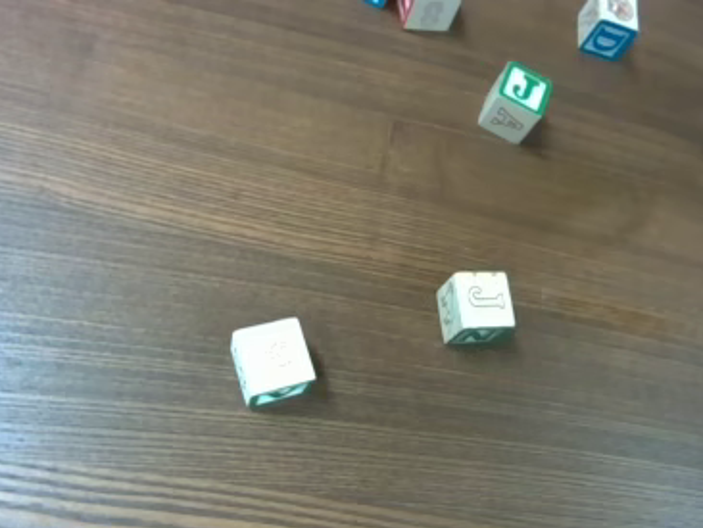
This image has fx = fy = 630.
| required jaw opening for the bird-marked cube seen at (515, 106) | 34 millimetres |
